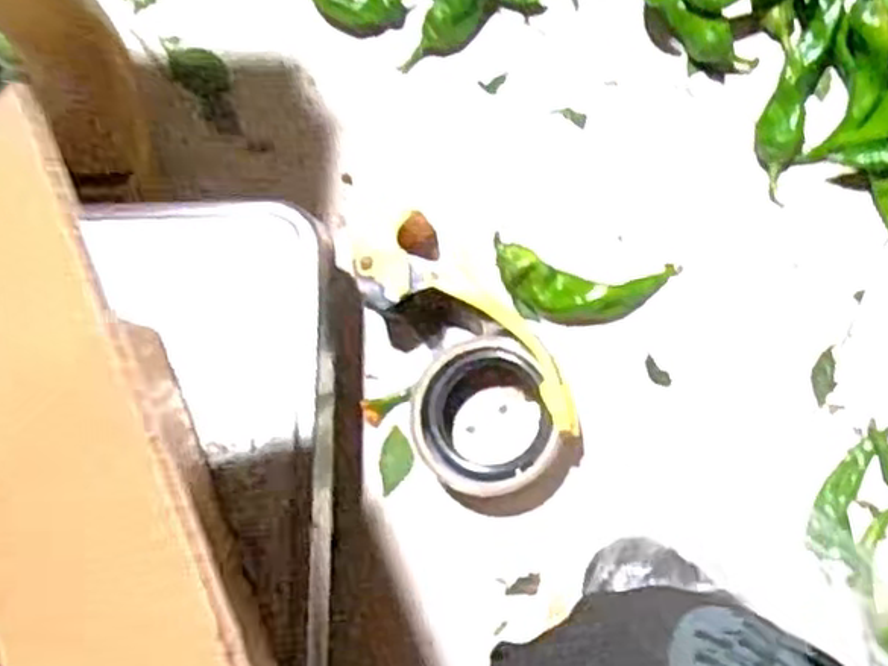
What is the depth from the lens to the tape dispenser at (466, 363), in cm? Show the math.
Opposite edges: (402, 215), (400, 480)
Physical span across the line of sight ≈ 15.1 cm
Apparent span = √((402 - 400)² + (480 - 215)²) = 265 px
Focal length ≈ 980 px
Distance = focal length · physical span / apparent span = 980 · 15.1 / 265 = 55.8 cm
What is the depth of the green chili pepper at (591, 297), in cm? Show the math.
Opposite edges: (493, 242), (677, 274)
Physical span across the line of sight ≈ 11.1 cm
Apparent span = √((677 - 493)² + (274 - 242)²) = 187 px
Distance = focal length · physical span / apparent span = 980 · 11.1 / 187 = 58.2 cm
